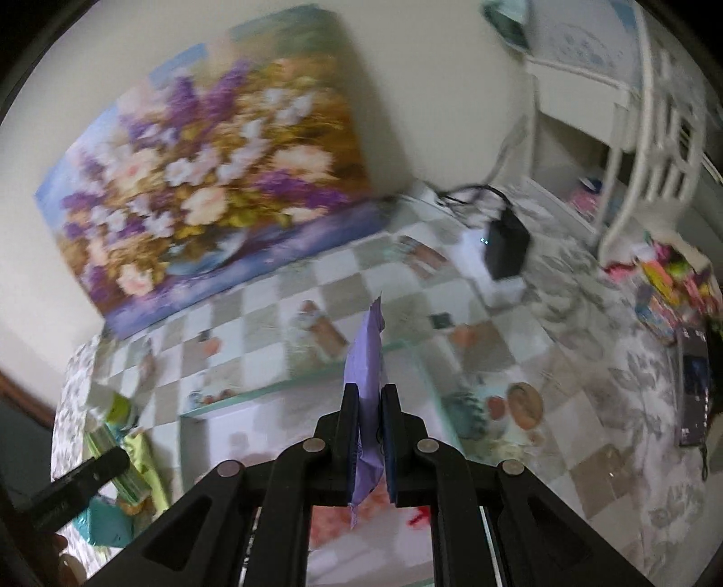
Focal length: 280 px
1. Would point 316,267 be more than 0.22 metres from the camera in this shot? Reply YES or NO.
YES
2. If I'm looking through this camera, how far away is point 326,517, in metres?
Approximately 0.193 metres.
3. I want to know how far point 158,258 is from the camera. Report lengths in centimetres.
36.1 centimetres, roughly.
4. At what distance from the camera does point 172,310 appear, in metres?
I'd say 0.425 metres.
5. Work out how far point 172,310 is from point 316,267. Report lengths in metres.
I get 0.291 metres.
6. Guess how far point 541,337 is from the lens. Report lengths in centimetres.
Roughly 27.9 centimetres from the viewpoint.
